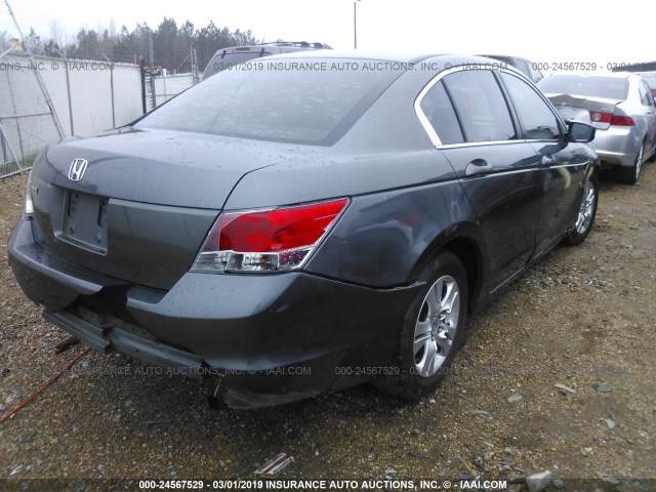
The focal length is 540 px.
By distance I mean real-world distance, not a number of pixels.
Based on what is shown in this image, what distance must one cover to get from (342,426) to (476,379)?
84 centimetres

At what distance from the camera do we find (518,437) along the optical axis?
2424mm

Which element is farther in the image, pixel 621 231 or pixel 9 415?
pixel 621 231

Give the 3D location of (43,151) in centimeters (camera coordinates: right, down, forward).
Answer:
(-131, -44, 251)

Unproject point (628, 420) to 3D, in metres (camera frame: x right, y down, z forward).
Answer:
(1.40, 0.81, 2.53)

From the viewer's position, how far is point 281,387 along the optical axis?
1.94 meters

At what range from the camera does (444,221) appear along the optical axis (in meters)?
2.34

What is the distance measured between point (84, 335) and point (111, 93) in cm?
1318

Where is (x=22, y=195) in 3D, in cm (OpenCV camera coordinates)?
(-387, -64, 689)

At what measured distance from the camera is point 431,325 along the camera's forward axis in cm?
254

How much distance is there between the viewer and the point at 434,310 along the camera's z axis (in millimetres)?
2543

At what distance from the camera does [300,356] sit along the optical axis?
1913mm

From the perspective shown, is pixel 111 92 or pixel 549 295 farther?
pixel 111 92

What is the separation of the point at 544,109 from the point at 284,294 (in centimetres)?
297

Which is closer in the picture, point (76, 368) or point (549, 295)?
point (76, 368)

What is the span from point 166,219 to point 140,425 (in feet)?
3.65

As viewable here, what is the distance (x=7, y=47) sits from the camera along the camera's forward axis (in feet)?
29.7

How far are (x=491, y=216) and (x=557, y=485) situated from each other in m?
1.27

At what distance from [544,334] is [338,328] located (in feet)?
6.34

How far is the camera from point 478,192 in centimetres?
264

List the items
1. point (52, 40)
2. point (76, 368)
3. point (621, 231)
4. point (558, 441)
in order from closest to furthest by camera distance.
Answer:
point (558, 441)
point (76, 368)
point (621, 231)
point (52, 40)

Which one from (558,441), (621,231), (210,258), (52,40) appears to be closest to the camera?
(210,258)

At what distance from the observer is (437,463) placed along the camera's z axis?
226 cm
